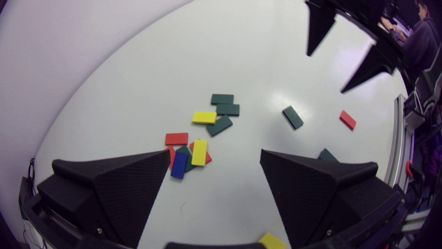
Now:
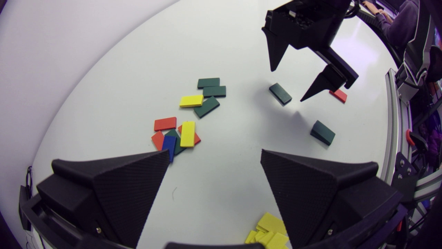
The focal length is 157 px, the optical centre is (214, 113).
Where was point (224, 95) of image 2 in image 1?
[237, 115]
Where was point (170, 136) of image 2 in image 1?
[181, 152]
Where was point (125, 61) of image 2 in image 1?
[136, 63]
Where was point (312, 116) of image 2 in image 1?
[321, 143]
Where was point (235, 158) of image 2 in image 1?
[244, 180]
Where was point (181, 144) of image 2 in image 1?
[192, 162]
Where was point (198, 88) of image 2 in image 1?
[211, 103]
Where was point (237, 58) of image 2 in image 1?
[252, 75]
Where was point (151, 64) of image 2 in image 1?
[163, 70]
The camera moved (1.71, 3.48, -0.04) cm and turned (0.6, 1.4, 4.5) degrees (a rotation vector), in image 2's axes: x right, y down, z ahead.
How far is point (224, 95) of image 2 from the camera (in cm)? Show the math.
Same point in image 1: (237, 115)
Lens distortion: small
With the camera's turn undone = (237, 115) rotated by (-0.6, -1.4, -4.5) degrees = (233, 115)
Disparity in y = 115 − 95 = 20 px
Pixels from centre = 115 − 113 = 2 px
Depth = (focal length × move down − pixels from centre × move ahead) / disparity = (157 × 3.48 − 2 × (-0.04)) / 20 = (546.36 − (-0.08)) / 20 = 546.44 / 20 = 27.3 cm
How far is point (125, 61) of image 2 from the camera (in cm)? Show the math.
Same point in image 1: (136, 63)
Lens distortion: too large to triangulate
Depth ≈ 40.5 cm
